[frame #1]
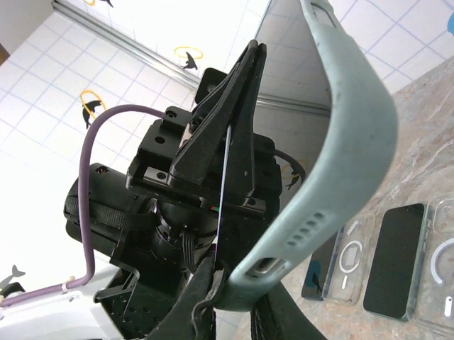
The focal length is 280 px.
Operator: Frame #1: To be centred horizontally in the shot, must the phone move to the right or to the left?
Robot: left
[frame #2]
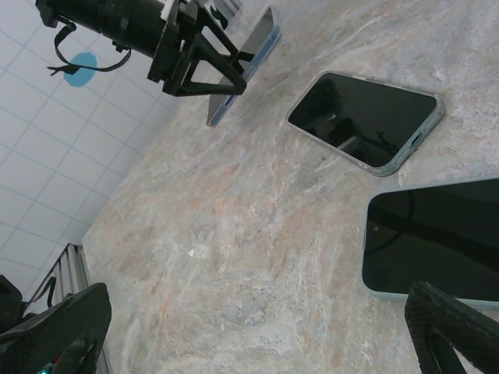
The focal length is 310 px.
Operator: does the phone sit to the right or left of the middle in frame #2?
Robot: right
